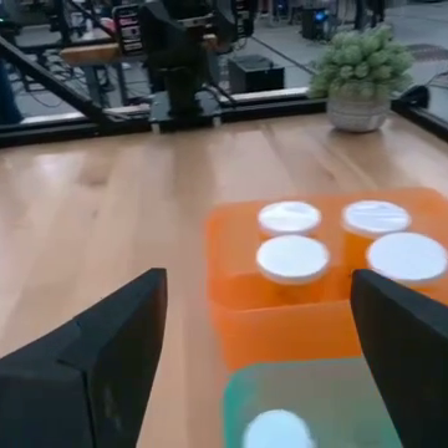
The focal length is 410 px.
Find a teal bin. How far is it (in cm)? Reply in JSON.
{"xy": [322, 390], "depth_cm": 17.9}
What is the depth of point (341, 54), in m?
0.59
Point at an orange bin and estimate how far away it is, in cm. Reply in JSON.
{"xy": [273, 331], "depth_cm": 22.3}
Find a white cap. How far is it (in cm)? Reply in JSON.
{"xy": [291, 255], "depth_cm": 25.6}
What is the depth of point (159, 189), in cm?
49.5
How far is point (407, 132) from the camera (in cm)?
63.7
